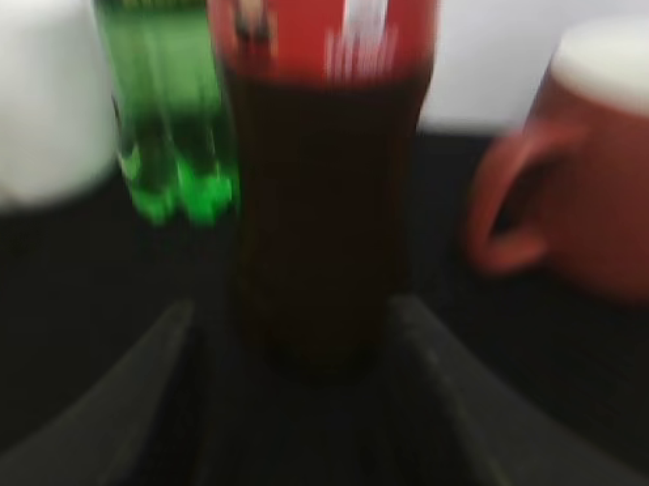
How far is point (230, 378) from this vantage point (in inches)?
8.52

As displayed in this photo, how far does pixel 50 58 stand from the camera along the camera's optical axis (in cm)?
27.3

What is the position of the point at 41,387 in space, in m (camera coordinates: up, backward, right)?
(-0.047, -0.210, -0.093)

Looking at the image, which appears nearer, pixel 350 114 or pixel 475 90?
pixel 350 114

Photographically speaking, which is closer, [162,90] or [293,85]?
[293,85]

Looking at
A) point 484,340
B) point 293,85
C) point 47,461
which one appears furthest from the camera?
point 484,340

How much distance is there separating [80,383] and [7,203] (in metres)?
0.127

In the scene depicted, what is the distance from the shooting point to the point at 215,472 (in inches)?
7.40

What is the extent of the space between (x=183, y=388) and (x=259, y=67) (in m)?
0.083

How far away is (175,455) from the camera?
0.328 ft

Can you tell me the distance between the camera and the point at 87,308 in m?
0.242

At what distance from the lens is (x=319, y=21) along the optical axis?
0.144 m

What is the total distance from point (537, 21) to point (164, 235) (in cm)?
22.5

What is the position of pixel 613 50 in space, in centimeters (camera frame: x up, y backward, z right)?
(7.7, -26.0, 11.5)

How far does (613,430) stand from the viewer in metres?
0.202

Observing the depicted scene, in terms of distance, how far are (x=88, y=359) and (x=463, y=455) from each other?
0.177m

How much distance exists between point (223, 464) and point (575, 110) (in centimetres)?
16.2

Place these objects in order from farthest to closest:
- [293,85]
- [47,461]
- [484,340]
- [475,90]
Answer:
[475,90], [484,340], [293,85], [47,461]

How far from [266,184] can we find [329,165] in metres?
0.019

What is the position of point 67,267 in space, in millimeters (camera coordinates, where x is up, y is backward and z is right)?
(-10, -262, -106)

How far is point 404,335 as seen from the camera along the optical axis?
0.341ft

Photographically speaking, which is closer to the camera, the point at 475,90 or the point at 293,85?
the point at 293,85

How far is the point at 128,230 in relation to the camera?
0.929 feet
